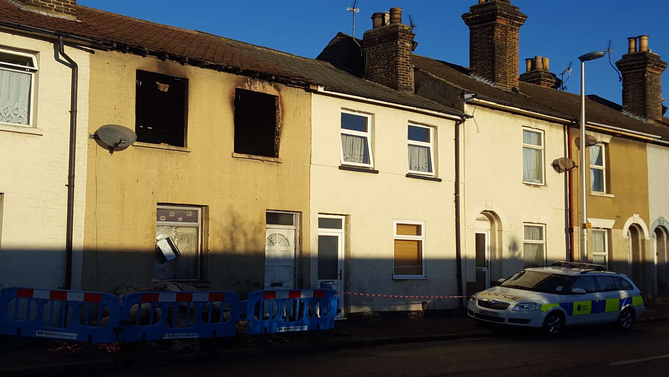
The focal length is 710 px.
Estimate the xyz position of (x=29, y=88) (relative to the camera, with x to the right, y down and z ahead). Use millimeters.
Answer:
(-5644, -1842, 13062)

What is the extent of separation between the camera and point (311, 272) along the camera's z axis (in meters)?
16.8

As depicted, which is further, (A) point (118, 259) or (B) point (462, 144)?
(B) point (462, 144)

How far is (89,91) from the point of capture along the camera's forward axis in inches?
535

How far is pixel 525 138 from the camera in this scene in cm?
2256

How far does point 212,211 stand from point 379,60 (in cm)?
890

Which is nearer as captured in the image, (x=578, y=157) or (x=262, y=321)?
(x=262, y=321)

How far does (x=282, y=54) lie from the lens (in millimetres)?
21766

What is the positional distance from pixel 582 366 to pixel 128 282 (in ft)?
27.7

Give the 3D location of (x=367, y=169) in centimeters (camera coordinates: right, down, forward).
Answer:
(84, -48, 1809)

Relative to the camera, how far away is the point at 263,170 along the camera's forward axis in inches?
632

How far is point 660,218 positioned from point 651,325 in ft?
29.1

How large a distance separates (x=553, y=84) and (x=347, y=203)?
1902 centimetres

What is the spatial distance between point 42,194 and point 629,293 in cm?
1333

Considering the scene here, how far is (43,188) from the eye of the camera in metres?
12.8

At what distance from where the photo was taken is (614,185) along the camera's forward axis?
24.9 metres

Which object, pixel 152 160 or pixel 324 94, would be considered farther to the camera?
pixel 324 94

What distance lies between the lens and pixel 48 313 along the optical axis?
12.3m

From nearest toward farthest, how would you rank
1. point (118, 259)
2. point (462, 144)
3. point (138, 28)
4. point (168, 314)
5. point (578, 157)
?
point (168, 314), point (118, 259), point (138, 28), point (462, 144), point (578, 157)

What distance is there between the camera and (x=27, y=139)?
12.7 meters

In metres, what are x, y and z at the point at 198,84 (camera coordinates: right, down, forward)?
(-2.93, -2.22, 15.16)

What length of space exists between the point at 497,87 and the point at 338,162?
9.26 m

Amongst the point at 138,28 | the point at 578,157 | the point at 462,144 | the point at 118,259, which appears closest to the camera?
the point at 118,259
